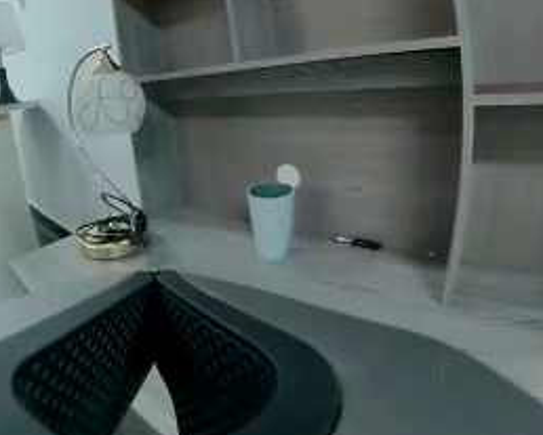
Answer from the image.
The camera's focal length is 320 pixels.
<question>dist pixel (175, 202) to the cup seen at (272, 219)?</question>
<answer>Around 35 centimetres.</answer>
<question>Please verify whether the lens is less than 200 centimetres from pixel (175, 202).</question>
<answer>Yes.</answer>
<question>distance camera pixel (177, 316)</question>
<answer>Around 10 centimetres.</answer>
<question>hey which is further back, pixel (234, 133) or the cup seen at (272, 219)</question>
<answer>Pixel (234, 133).</answer>
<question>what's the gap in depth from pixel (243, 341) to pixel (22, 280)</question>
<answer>Around 40 centimetres.</answer>
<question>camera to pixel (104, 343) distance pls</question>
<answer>Around 8 centimetres.</answer>
